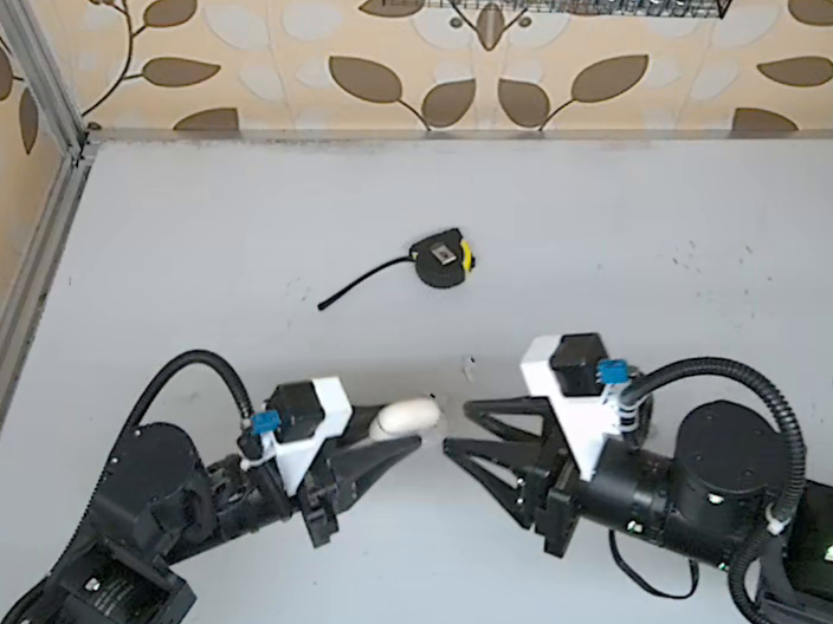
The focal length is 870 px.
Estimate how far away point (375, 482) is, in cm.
66.8
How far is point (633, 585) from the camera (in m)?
0.600
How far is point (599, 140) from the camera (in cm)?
122.4
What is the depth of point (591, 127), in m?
1.251
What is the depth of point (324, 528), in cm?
64.0
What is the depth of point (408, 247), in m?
1.081
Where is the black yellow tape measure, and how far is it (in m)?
(443, 260), 1.051 m
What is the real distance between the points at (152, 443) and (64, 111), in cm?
78.9
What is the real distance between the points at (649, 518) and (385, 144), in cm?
76.7
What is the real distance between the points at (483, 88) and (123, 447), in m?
0.766
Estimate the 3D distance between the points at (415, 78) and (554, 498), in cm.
75.6
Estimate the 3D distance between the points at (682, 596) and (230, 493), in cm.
31.3
